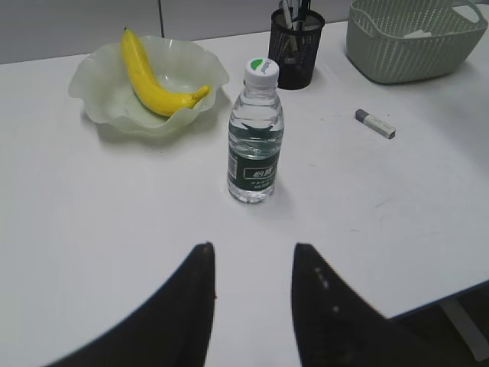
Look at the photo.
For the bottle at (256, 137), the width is 5.7 centimetres.
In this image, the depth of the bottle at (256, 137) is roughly 37.4 centimetres.
